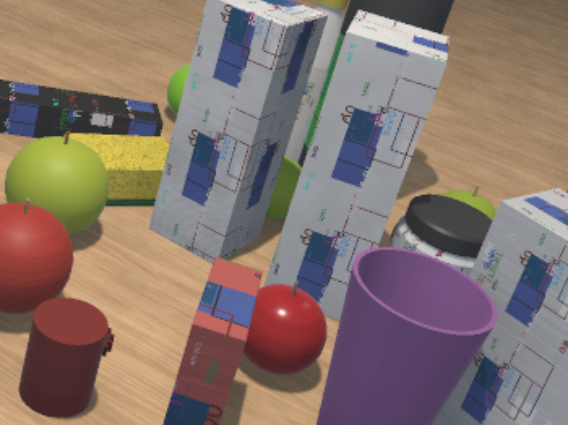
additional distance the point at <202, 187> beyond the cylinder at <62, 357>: 19.9 centimeters
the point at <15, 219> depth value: 55.1 centimeters
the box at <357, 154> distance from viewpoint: 63.3 centimeters
